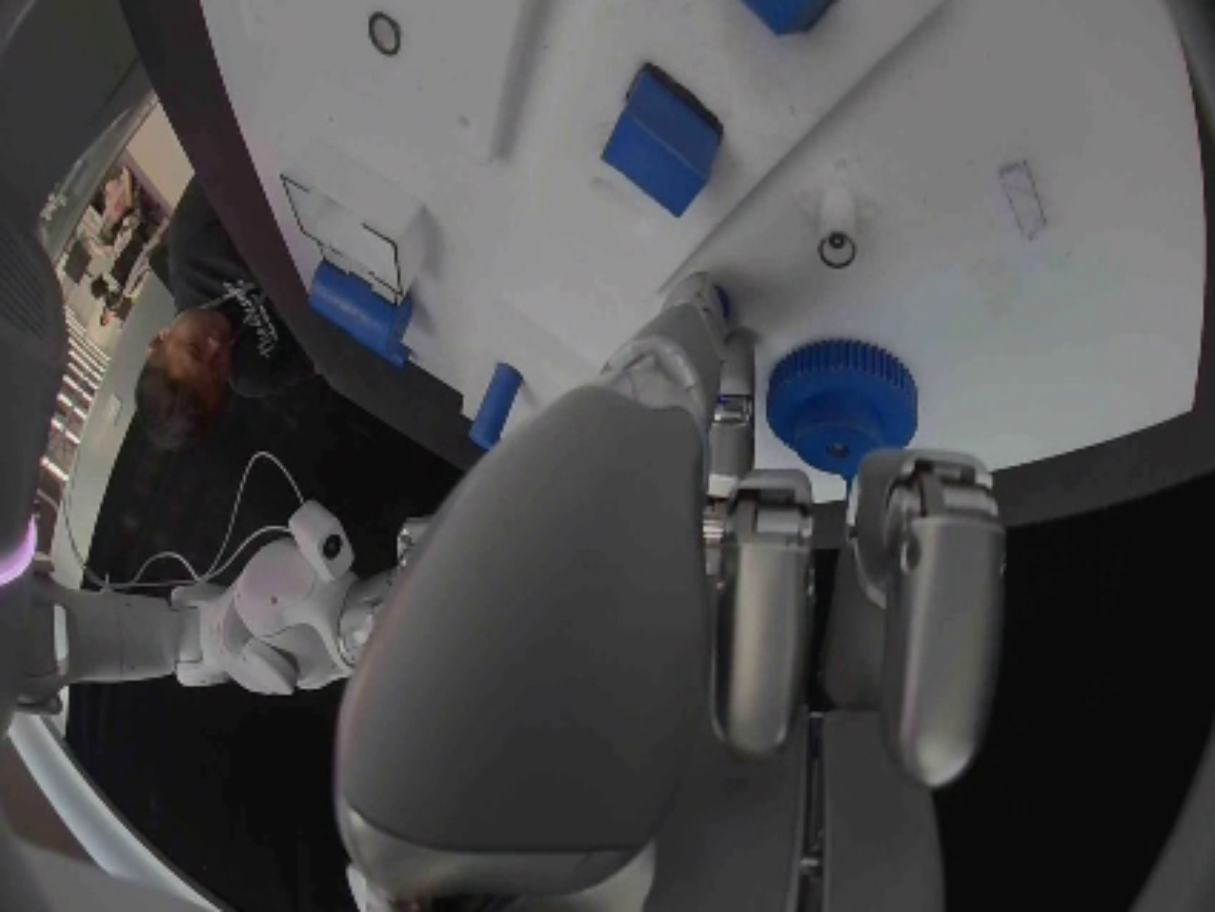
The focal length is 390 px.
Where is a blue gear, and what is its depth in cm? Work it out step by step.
Location: (827, 404)
Opposite edges: (841, 341), (841, 476)
Size in the image = 476 - 341 = 135 px
Actual size: about 4.6 cm
Depth = focal length * actual size / size in the image = 390 * 4.6 / 135 = 13.3 cm
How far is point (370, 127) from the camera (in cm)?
11.4
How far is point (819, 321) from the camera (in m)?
0.12
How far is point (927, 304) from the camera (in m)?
0.09
